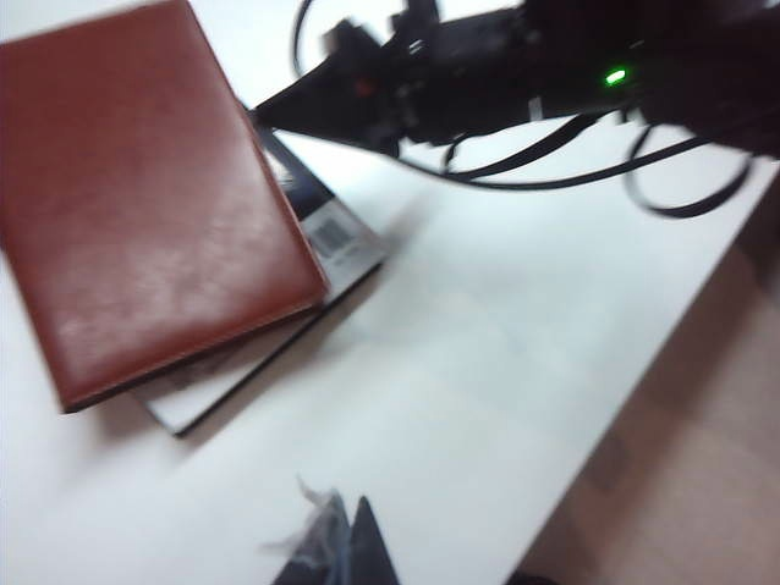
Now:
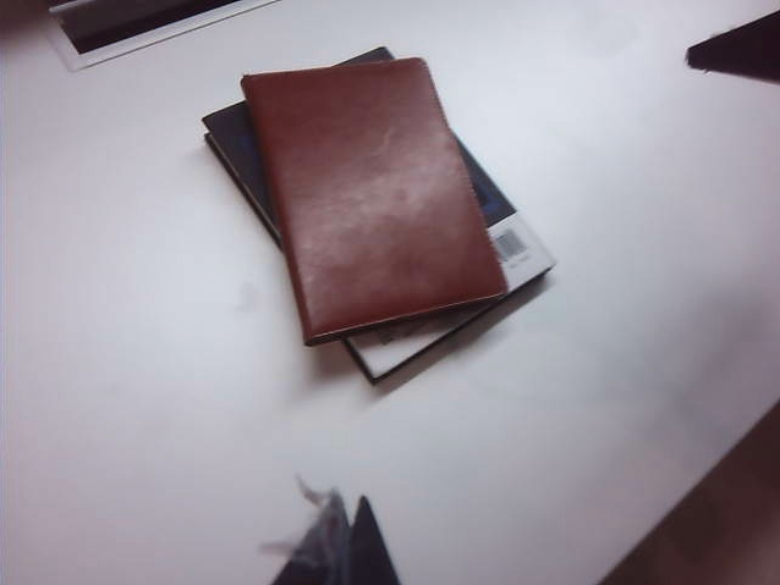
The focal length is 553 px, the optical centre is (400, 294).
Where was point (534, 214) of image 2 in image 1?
[364, 192]
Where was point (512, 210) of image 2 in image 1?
[330, 194]
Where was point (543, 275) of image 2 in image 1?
[379, 266]
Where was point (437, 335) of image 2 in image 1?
[252, 364]
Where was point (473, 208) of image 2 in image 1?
[278, 197]
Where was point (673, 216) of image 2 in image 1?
[519, 173]
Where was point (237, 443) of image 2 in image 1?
[0, 552]
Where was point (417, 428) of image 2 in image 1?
[242, 480]
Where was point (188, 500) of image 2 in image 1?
out of view
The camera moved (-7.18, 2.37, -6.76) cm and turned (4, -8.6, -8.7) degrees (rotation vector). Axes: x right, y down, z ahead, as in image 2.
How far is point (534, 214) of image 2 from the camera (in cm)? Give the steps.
Same point in image 1: (364, 192)
Lens distortion: small
With the camera's turn undone = (364, 192) rotated by (-4, 8.6, 8.7) degrees = (460, 233)
Shift in x = 460 - 534 = -74 px
Pixels from centre = 460 - 400 = 60 px
Depth = (focal length × move right - pixels from centre × move ahead) / shift = (553 × (-7.18) - 60 × (-6.76)) / (-74) = (-3970.54 - (-405.6)) / (-74) = -3564.94 / (-74) = 48.2 cm
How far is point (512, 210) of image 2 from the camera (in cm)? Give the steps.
Same point in image 1: (330, 194)
Lens distortion: small
With the camera's turn undone = (330, 194) rotated by (-4, 8.6, 8.7) degrees = (426, 231)
Shift in x = 426 - 512 = -86 px
Pixels from centre = 426 - 400 = 26 px
Depth = (focal length × move right - pixels from centre × move ahead) / shift = (553 × (-7.18) - 26 × (-6.76)) / (-86) = (-3970.54 - (-175.76)) / (-86) = -3794.78 / (-86) = 44.1 cm
